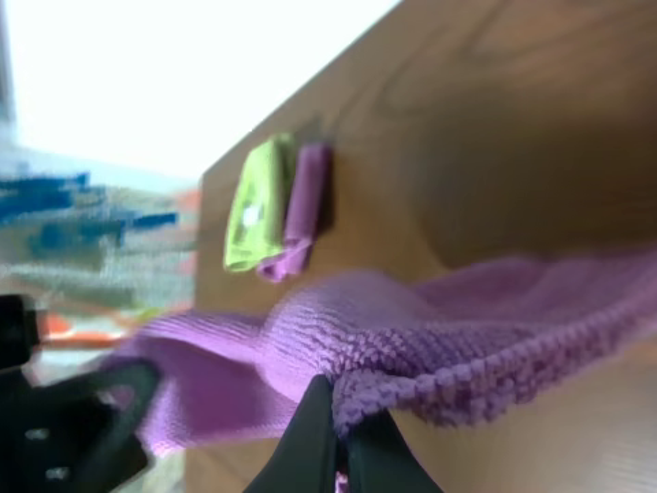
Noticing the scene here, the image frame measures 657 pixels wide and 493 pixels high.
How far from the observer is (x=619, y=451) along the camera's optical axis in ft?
0.801

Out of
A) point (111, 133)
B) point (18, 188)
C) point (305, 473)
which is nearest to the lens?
point (305, 473)

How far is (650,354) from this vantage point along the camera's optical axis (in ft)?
0.775

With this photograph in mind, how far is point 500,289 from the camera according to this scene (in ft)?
0.992

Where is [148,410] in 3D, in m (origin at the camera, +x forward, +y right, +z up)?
(0.215, -0.087, -0.079)

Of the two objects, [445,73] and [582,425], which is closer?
[582,425]

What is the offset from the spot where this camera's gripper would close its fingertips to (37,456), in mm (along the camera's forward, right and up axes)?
(114, -138, -64)

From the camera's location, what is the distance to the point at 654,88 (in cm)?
24.7

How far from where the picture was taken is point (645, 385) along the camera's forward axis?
237 mm

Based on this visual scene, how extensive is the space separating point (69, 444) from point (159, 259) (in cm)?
95.9

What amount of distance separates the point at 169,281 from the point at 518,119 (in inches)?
38.87

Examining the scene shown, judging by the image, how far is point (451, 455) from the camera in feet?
1.114

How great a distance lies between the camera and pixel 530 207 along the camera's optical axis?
0.305m

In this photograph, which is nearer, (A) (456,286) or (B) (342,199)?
(A) (456,286)

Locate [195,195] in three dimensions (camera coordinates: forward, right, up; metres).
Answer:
(1.169, -0.350, 0.135)

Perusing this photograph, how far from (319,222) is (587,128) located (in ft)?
1.040

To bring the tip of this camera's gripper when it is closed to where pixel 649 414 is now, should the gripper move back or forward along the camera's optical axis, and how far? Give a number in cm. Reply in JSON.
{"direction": "forward", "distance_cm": 13.9}

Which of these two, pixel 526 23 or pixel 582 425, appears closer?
pixel 582 425

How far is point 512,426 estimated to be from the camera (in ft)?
0.983

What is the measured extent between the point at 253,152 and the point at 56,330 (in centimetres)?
74.6

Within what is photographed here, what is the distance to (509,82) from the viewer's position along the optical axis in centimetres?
33.0

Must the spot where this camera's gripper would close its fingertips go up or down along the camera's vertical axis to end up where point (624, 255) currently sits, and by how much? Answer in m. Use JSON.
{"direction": "up", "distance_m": 0.029}

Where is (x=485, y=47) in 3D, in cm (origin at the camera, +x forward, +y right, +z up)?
(35.3, 12.6, 16.1)

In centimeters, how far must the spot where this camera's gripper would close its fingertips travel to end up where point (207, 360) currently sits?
14.8

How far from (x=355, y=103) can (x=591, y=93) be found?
27.1 cm

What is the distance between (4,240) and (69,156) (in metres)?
0.228

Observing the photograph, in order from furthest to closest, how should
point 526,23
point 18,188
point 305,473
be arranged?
point 18,188
point 526,23
point 305,473
